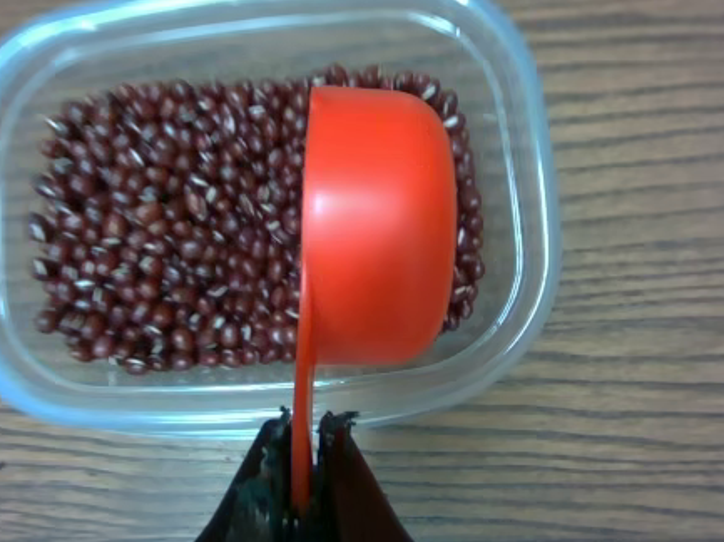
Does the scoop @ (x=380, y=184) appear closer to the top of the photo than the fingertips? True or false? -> true
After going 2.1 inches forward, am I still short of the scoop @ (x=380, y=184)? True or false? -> false
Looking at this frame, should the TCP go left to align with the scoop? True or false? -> false
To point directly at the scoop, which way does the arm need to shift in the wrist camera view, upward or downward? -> up
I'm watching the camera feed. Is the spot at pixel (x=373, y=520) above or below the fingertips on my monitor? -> below
